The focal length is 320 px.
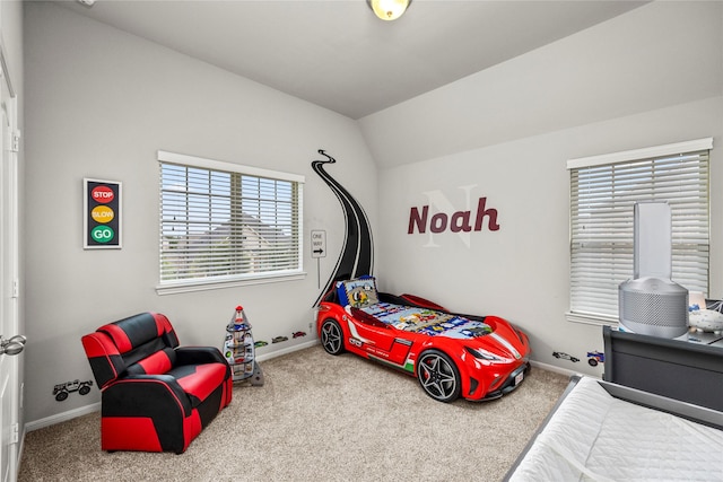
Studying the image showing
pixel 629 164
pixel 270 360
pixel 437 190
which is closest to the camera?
pixel 629 164

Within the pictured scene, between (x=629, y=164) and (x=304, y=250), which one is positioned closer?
(x=629, y=164)

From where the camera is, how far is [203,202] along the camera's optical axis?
9.82 ft

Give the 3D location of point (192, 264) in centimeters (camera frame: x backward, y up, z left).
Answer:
(-293, -22, 156)

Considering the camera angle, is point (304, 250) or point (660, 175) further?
point (304, 250)

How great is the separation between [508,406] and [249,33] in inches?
141

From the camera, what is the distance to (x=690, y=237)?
8.07 feet

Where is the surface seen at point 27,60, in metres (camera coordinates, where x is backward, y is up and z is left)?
(-2.15, 1.23, 2.26)

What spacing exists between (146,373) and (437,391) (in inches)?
84.2

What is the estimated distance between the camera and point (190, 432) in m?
1.95

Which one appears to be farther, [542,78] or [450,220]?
[450,220]

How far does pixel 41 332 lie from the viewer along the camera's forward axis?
2188 millimetres

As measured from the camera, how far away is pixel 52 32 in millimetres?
2229

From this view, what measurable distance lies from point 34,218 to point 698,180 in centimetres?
485

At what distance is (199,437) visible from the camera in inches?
81.7

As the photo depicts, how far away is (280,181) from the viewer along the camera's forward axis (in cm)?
358

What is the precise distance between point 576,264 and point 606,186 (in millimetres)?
747

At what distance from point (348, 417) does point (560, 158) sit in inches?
118

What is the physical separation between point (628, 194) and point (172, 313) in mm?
4105

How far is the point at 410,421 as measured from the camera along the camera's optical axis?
228cm

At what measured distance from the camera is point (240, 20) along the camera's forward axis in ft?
7.85

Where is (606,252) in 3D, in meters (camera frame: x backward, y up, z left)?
(-2.87, -0.10, -2.22)

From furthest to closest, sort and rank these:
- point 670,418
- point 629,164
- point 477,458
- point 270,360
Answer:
point 270,360 → point 629,164 → point 477,458 → point 670,418
